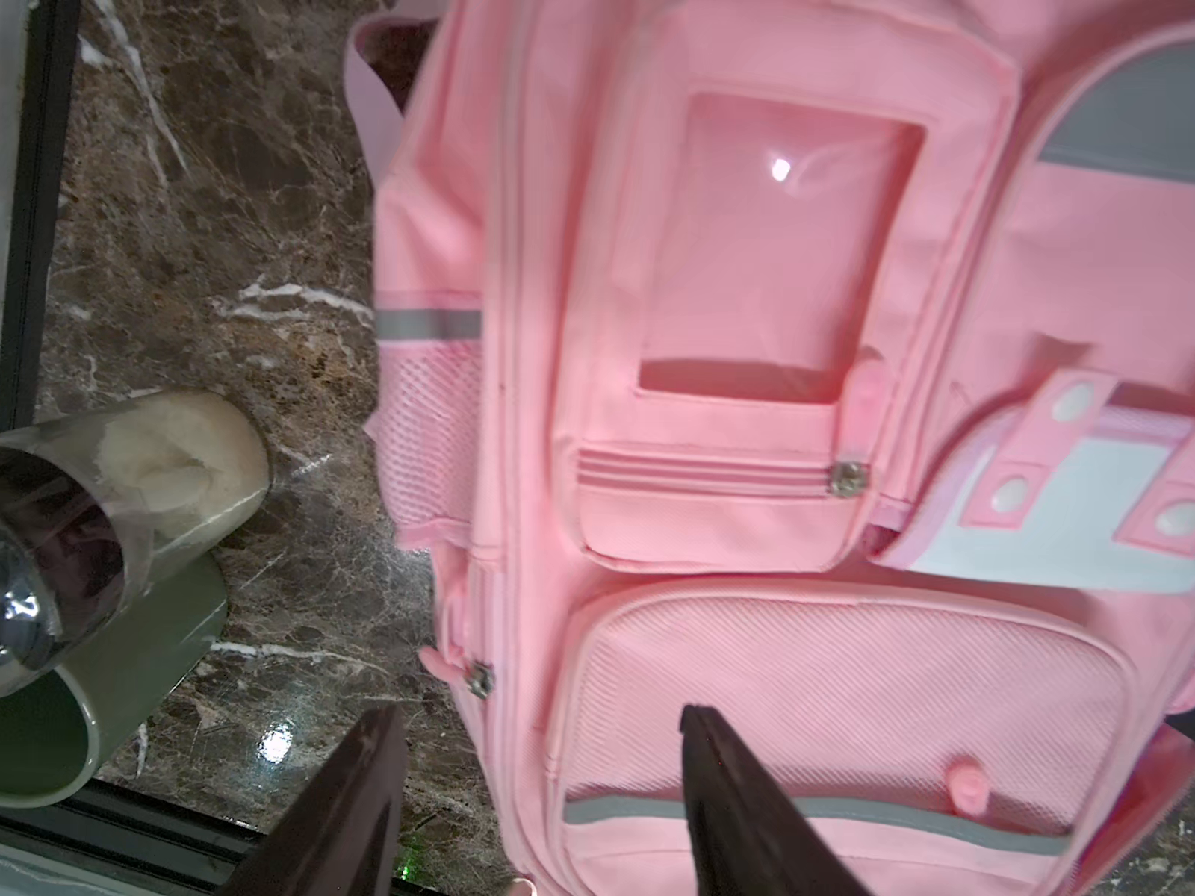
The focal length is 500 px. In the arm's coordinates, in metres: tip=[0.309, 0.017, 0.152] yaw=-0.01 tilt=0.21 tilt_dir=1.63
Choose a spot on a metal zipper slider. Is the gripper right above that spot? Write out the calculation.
Metal zipper slider: at (479, 681)
Where the gripper would land: (544, 549)
Offset right in the image: about -0.023 m
Offset up in the image: about -0.050 m
Image right, in the arm's axes = (cos(yaw), sin(yaw)) = (cos(-0.01), sin(-0.01)) = (1.000, -0.010)
Image up, in the arm's axes = (-sin(yaw), cos(yaw)) = (0.010, 1.000)
Move = offset right * image right + offset up * image up = -0.023 * (1.000, -0.010) + (-0.050) * (0.010, 1.000) = (-0.024, -0.050) m
Target = tip + move = (0.309, 0.017) + (-0.024, -0.050) = (0.285, -0.033) m
Distance to move = sqrt((-0.024)^2 + (-0.050)^2) = 0.055 m
Lined up (within 0.02 m)? 0.055 >= 0.02, so no
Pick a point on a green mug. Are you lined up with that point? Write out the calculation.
Green mug: at (23, 737)
Where the gripper would land: (544, 549)
Offset right in the image: about -0.209 m
Offset up in the image: about -0.082 m
Image right, in the arm's axes = (cos(yaw), sin(yaw)) = (cos(-0.01), sin(-0.01)) = (1.000, -0.010)
Image up, in the arm's axes = (-sin(yaw), cos(yaw)) = (0.010, 1.000)
Move = offset right * image right + offset up * image up = -0.209 * (1.000, -0.010) + (-0.082) * (0.010, 1.000) = (-0.210, -0.080) m
Target = tip + move = (0.309, 0.017) + (-0.210, -0.080) = (0.099, -0.063) m
Distance to move = sqrt((-0.210)^2 + (-0.080)^2) = 0.225 m
Lined up (within 0.02 m)? 0.225 >= 0.02, so no
